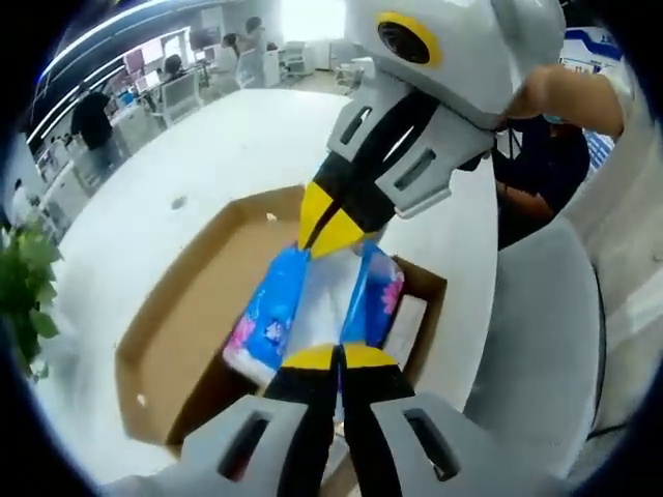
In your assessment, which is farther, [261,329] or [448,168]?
[261,329]

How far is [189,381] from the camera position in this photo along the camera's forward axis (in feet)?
0.430

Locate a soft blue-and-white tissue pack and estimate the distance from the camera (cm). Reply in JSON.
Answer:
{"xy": [271, 316], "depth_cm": 12.7}

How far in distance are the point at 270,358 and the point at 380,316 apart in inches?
3.44

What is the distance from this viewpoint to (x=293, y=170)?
1.365ft

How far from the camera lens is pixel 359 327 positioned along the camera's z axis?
13.6cm

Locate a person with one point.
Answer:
[544,155]

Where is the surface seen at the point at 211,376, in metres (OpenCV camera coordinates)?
(-0.113, 0.115, 0.145)

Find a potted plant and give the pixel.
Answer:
[26,285]

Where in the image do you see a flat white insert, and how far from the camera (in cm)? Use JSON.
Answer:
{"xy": [406, 326], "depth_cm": 19.3}

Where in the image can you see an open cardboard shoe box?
[186, 321]

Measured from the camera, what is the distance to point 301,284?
13.5 centimetres

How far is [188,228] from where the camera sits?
32.7cm

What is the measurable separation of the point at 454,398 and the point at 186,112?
9.134 feet

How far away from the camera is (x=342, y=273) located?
15.2 cm

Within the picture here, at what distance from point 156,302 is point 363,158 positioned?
30.3cm

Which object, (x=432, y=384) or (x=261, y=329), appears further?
(x=432, y=384)

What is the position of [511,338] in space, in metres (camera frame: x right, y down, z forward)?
(0.259, 0.138, 0.233)

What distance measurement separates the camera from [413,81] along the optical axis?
79 mm

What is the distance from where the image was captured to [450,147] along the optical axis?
0.089 metres

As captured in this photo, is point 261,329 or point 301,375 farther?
point 261,329

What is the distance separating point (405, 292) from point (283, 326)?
148 mm

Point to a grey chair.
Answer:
[539, 342]
